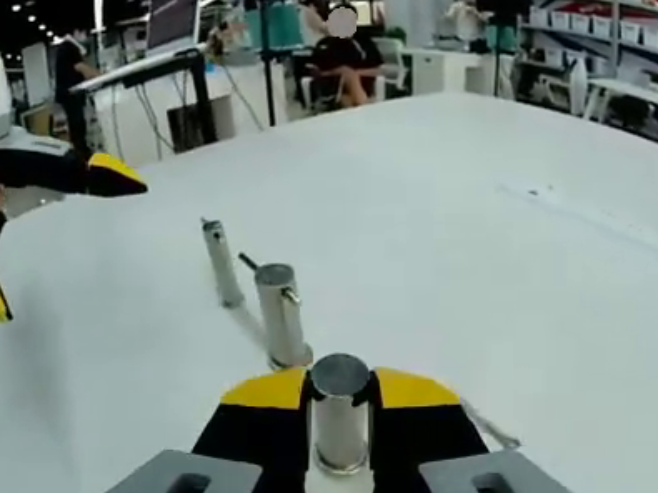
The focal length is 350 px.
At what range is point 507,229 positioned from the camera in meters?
0.302

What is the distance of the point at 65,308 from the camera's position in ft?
0.758

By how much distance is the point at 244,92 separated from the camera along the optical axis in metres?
1.980

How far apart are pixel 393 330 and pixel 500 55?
4095 millimetres

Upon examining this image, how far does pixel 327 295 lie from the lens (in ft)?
0.809

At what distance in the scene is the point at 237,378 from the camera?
18.8cm

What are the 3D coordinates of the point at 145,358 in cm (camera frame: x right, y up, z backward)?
(-11.6, -7.5, -19.7)

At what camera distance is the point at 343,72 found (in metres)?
2.144

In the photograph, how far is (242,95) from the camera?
1.966 metres

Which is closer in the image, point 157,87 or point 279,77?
point 157,87

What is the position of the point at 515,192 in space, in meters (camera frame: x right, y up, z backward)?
(0.216, 0.058, -0.364)

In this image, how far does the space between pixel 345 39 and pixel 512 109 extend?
1.871 metres

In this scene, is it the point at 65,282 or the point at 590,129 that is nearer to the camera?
the point at 65,282

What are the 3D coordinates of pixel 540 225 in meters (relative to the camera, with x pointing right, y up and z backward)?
(0.208, 0.016, -0.302)

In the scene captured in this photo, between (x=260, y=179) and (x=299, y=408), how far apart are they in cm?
37.6

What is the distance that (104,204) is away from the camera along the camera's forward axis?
0.400m

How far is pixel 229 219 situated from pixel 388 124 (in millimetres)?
403

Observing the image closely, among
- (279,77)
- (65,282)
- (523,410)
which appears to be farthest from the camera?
(279,77)

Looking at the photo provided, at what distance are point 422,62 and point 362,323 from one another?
3.578 metres

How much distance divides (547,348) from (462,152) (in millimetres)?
365

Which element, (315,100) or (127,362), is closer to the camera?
(127,362)

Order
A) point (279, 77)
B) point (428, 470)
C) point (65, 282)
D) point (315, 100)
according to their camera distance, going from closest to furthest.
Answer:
point (428, 470)
point (65, 282)
point (279, 77)
point (315, 100)

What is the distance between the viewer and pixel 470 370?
18.3 cm
